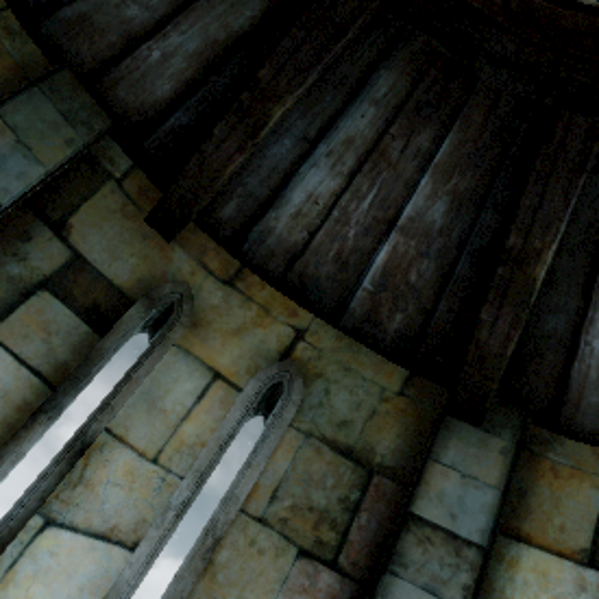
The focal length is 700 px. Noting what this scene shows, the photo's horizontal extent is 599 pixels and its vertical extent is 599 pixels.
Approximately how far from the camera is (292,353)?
4971 mm

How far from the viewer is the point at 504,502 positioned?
175 inches

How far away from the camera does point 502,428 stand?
4.71 metres

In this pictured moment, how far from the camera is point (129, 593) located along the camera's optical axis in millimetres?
3938

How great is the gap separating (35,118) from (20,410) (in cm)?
179

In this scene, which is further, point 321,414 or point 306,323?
point 306,323

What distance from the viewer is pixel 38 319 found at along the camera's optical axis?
4302 mm

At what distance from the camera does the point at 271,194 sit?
453 centimetres

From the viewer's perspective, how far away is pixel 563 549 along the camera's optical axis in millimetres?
4295

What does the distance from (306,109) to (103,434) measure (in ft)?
7.28

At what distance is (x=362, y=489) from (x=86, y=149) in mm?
2852

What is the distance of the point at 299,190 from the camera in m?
4.38

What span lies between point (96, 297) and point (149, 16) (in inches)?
70.1

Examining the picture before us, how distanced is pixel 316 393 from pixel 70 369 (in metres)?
1.59

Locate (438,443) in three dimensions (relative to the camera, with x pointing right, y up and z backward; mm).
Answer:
(914, -886, -4636)

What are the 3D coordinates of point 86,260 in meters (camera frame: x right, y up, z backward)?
(-1.36, 0.29, -4.58)

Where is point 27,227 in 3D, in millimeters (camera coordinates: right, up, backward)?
(-1675, 479, -4383)

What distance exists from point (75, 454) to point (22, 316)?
86cm

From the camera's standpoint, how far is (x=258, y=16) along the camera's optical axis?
142 inches
